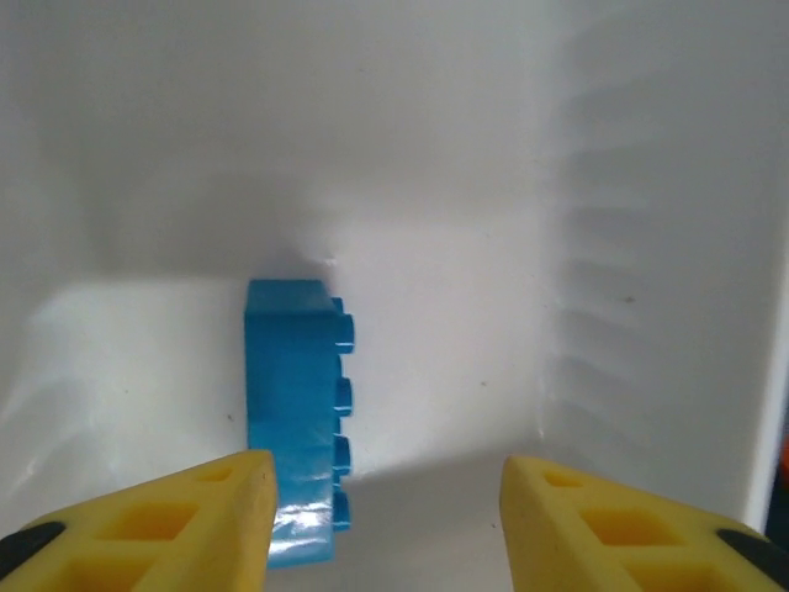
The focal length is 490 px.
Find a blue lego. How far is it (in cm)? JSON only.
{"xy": [294, 419], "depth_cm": 10.4}
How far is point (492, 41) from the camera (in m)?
0.13
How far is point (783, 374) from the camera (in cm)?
9.3
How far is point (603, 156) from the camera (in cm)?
12.4
